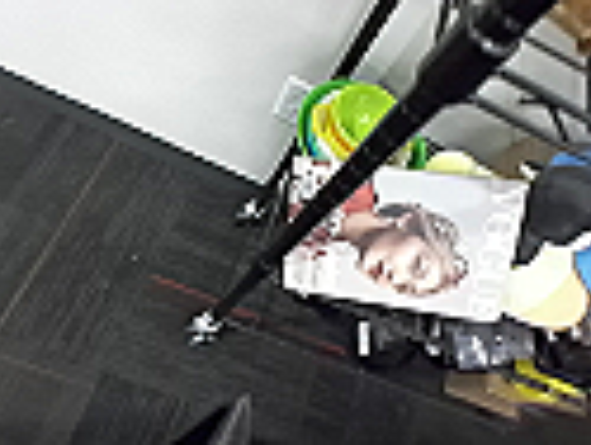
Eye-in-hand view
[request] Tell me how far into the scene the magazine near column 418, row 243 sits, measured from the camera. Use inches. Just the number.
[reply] 19.6
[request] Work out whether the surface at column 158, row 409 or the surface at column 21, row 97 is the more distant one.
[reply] surface at column 21, row 97
